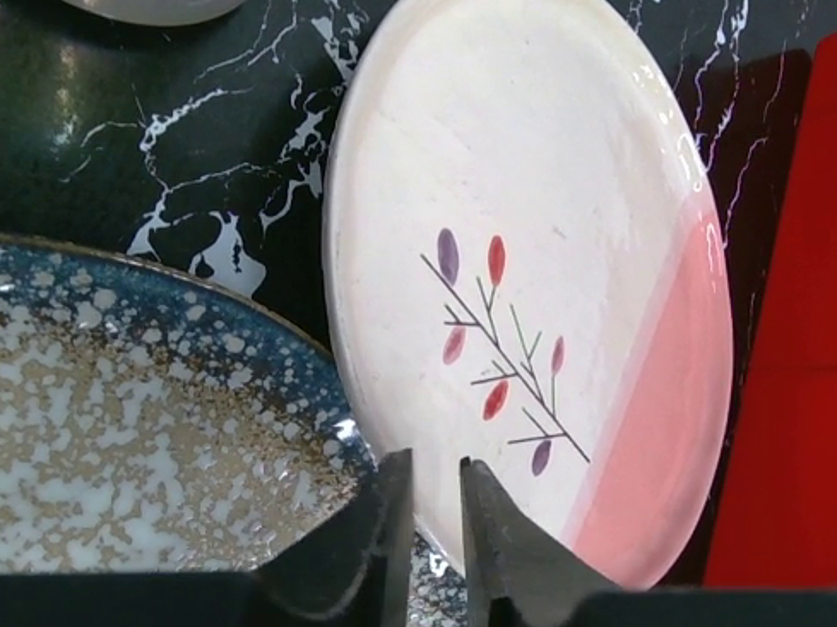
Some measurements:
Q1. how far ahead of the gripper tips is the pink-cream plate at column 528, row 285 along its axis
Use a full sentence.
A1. Looking down the gripper's axis, the fingertips are behind the pink-cream plate at column 528, row 285 by 7.6 centimetres.

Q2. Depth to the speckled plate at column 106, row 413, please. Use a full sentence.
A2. The camera sees the speckled plate at column 106, row 413 at a depth of 14.5 centimetres.

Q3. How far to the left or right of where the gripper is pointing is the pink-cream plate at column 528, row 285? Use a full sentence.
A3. In the left-right direction, the pink-cream plate at column 528, row 285 is displaced from the claw by 2.6 centimetres right.

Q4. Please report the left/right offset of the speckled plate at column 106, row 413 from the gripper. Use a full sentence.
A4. Compared with the fingertips, the speckled plate at column 106, row 413 sits off to the side by 7.3 centimetres left.

